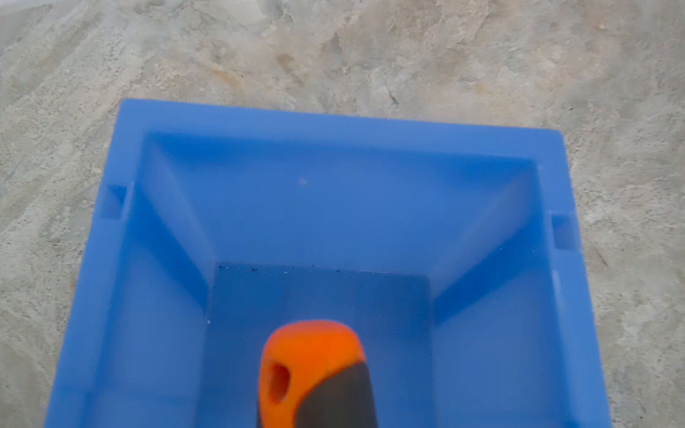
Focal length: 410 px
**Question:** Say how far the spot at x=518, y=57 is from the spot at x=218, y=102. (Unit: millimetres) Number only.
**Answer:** 218

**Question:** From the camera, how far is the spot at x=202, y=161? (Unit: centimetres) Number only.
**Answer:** 14.9

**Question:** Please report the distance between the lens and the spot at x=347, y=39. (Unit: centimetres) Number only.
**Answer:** 31.4

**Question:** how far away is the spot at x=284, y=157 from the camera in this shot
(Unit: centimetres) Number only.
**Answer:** 14.6

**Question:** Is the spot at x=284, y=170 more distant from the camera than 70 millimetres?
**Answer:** yes

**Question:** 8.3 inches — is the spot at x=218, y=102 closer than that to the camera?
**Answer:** no

